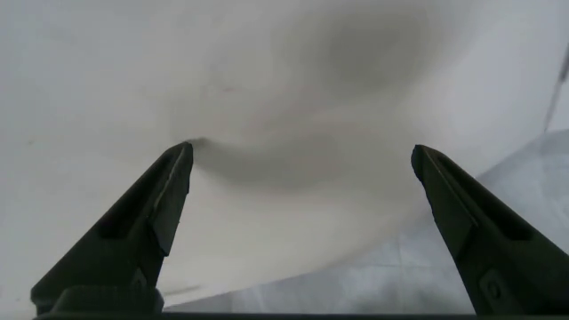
point (444, 305) camera distance	617 mm
